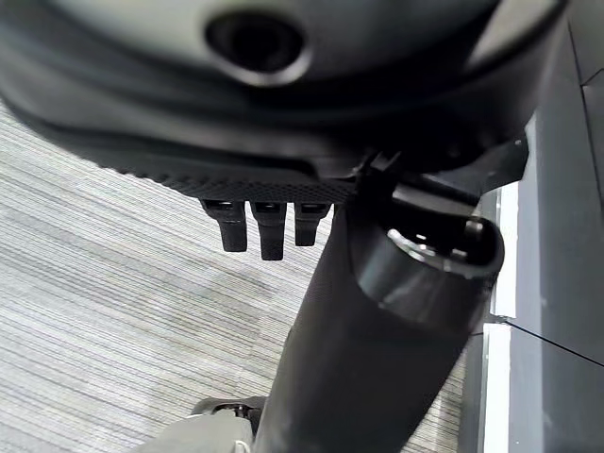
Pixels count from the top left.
Now find how far the surface at column 126, row 230 is from the surface at column 293, row 327.
=> Around 24 inches
camera to the surface at column 463, row 207 distance pls
=> Around 3 inches
Who's farther from the camera here, the surface at column 246, row 271 or the surface at column 293, row 327?
=> The surface at column 246, row 271
Depth reading at the surface at column 356, row 430?
=> Around 4 inches
